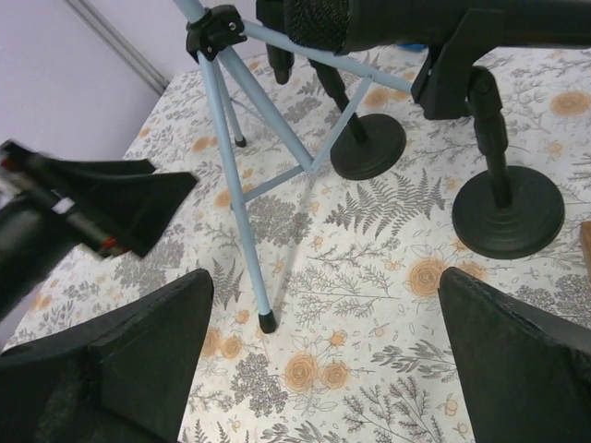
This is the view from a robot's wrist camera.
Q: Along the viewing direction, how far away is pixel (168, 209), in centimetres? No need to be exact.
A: about 34 centimetres
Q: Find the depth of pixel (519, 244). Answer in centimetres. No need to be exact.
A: about 37 centimetres
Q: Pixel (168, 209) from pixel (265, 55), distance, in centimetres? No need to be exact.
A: about 62 centimetres
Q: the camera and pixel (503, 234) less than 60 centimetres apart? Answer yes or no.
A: yes
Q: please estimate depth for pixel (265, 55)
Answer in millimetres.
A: about 852 millimetres
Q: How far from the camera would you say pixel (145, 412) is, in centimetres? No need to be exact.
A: about 10 centimetres
